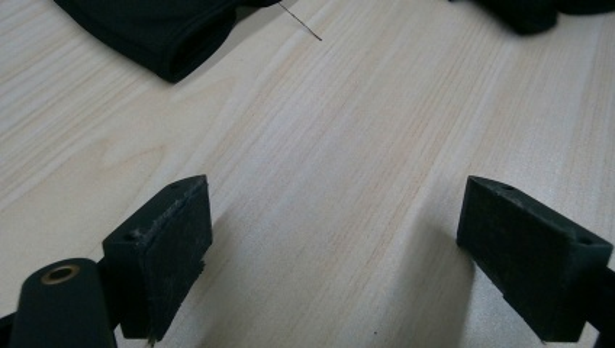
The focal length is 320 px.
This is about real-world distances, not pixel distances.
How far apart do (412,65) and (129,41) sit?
12.4 cm

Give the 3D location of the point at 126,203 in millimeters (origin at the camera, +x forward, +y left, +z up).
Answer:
(110, 64, -10)

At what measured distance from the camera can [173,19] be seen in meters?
0.13

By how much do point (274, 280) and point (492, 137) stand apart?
0.327 feet

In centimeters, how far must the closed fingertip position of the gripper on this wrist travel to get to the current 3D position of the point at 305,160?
1.7

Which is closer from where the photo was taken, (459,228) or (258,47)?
(459,228)

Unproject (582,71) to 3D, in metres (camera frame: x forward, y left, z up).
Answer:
(0.141, -0.124, 0.046)

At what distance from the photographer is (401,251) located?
0.10 metres

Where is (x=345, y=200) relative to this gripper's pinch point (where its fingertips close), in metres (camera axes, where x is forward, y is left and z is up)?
(-0.002, -0.004, -0.002)

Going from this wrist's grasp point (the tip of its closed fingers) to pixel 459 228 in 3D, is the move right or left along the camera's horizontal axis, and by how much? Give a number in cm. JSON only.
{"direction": "right", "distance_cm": 4.0}

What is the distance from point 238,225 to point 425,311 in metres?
0.07

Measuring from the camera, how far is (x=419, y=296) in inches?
3.81

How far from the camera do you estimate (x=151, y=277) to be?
0.06 metres

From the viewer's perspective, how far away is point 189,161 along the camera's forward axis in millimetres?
118

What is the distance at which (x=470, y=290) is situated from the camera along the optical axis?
98 mm

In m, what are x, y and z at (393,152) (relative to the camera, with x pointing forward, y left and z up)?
(0.120, -0.033, 0.008)

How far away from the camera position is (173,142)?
0.399 ft

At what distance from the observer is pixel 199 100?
0.430 feet

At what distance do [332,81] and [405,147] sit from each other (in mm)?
43

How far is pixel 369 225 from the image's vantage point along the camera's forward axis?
4.22 inches

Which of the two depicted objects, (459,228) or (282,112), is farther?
(282,112)

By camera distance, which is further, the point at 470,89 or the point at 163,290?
the point at 470,89

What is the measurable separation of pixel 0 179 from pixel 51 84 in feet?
0.15

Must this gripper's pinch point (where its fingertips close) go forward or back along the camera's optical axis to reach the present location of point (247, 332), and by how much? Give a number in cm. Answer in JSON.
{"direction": "back", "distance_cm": 2.2}

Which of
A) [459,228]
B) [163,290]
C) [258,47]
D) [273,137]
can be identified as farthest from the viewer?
[258,47]

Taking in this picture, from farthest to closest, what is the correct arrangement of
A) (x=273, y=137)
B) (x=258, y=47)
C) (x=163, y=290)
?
1. (x=258, y=47)
2. (x=273, y=137)
3. (x=163, y=290)

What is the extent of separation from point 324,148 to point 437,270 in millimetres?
58
